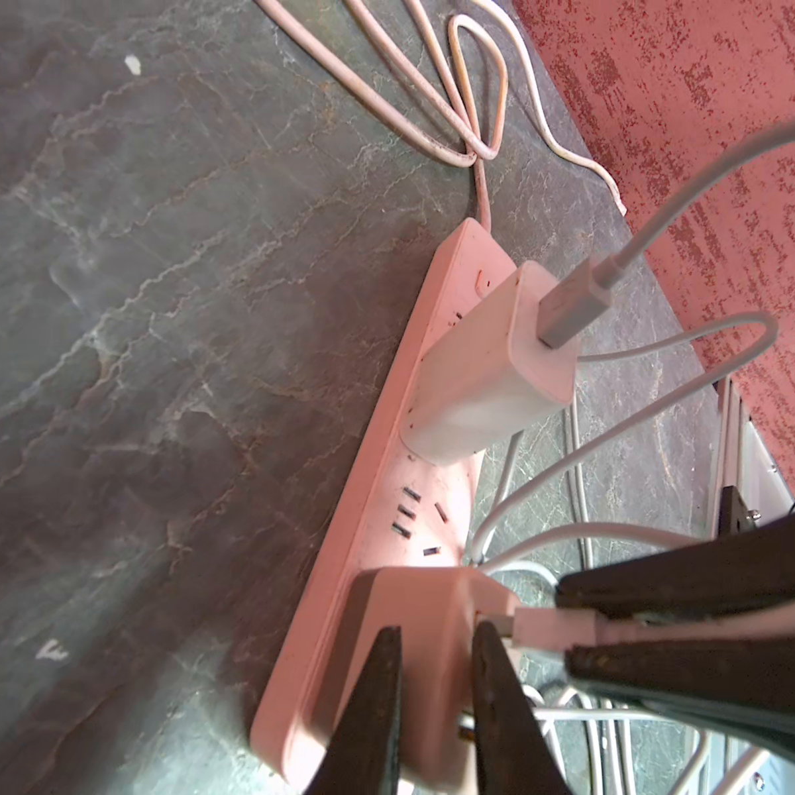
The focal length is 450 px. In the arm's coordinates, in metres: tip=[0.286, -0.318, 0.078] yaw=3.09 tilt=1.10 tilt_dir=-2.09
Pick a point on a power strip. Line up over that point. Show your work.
Power strip: pixel (404, 509)
Where the gripper would land: (437, 647)
Error right in the picture: about 0.023 m, ignoring height (the point only appears left of the landing spot because of the viewpoint)
Error up in the picture: about 0.038 m
Picture right, in the arm's axes = (cos(yaw), sin(yaw)) = (cos(3.09), sin(3.09)) = (-0.999, 0.052)
Picture up, in the arm's axes = (-sin(yaw), cos(yaw)) = (-0.052, -0.999)
Move = error right * picture right + error up * picture up = 0.023 * (-0.999, 0.052) + 0.038 * (-0.052, -0.999) = (-0.025, -0.037) m
Target = tip + move = (0.286, -0.318) + (-0.025, -0.037) = (0.261, -0.355) m
Length of the move = sqrt((-0.025)^2 + (-0.037)^2) = 0.045 m
Lined up already (within 0.02 m)? 0.045 >= 0.02, so no
